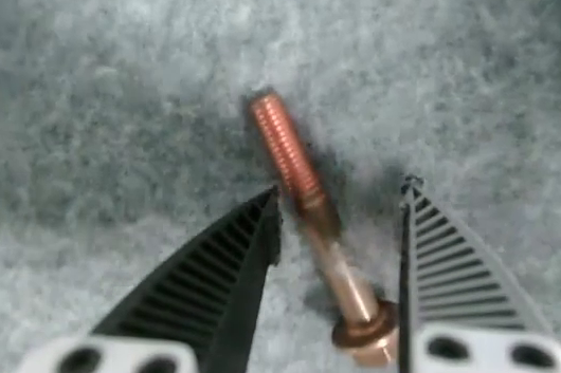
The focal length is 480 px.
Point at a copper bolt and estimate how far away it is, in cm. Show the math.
Pixel: (365, 332)
Opposite edges: (290, 117), (378, 365)
Apparent span = sqrt((378 - 290)^2 + (365 - 117)^2) = 263 px
Physical span ≈ 7.0 cm
Depth = focal length * physical span / apparent span = 480 * 7.0 / 263 = 12.8 cm
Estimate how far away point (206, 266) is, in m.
0.101
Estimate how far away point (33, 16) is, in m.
0.127
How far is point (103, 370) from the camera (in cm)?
7.0
